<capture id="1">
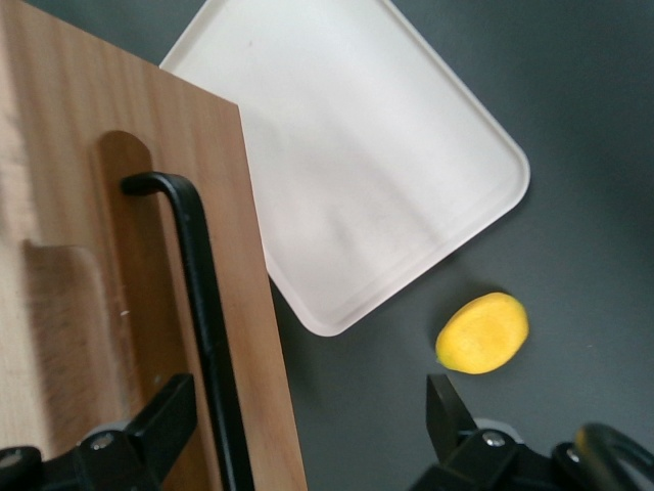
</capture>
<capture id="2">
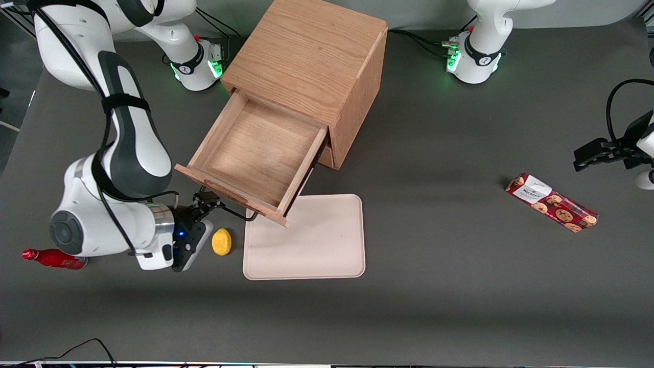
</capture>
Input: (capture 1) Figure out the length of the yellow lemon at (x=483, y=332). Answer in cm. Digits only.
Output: 8.2
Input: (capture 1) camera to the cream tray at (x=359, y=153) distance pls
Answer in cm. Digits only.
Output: 39.4
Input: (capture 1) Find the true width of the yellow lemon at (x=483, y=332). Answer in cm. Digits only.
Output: 5.6
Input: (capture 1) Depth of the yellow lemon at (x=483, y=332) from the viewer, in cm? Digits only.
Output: 32.6
